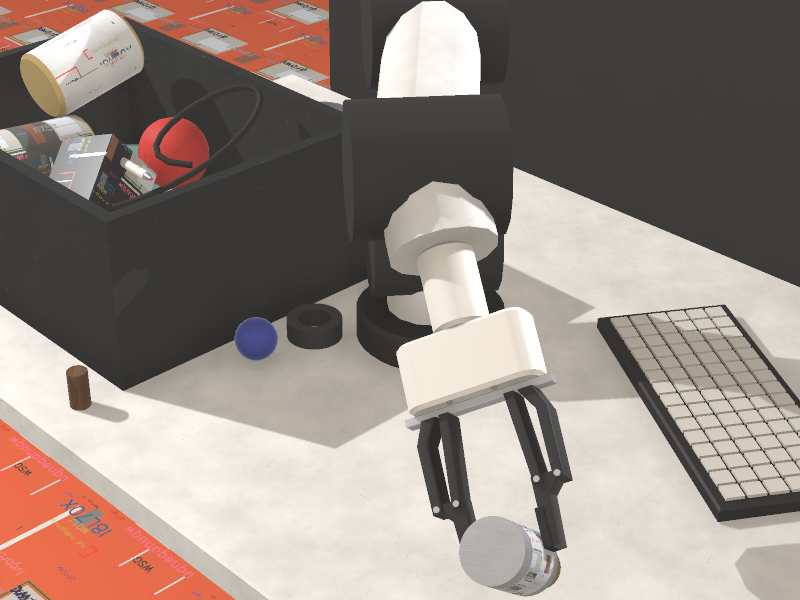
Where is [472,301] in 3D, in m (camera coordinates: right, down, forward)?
(0.051, 0.001, 1.082)

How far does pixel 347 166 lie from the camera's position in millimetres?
1135

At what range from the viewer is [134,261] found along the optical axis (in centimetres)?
132.0

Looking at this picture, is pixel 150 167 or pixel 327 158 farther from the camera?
pixel 150 167

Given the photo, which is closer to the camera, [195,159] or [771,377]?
[771,377]

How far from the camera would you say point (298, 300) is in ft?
4.875

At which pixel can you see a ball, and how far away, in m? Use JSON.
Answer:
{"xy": [256, 338], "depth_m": 1.388}

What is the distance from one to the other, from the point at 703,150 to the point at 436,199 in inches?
25.92

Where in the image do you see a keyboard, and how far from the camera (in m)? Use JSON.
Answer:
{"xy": [715, 406], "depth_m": 1.323}

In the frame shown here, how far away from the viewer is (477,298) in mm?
1086

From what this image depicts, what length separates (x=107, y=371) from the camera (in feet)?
4.516

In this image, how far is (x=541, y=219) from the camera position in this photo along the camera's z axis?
1661mm

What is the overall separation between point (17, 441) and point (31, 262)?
3.705 feet

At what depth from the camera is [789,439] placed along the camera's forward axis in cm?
128.2

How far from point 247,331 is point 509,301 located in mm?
275

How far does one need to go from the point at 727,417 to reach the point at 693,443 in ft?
0.168

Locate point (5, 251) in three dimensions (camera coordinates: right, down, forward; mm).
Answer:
(-373, -46, 1444)

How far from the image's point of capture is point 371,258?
1381 millimetres
